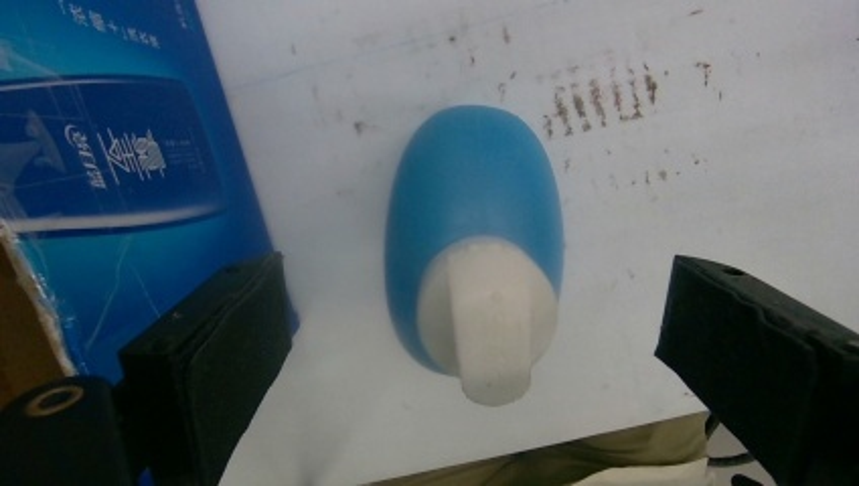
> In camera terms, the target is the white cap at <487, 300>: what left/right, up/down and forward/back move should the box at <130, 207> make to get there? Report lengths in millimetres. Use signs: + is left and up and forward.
-123, -26, -67
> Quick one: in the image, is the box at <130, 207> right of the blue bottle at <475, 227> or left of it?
left
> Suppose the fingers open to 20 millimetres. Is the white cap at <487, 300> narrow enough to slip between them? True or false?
False.
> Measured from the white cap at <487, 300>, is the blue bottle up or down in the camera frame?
up
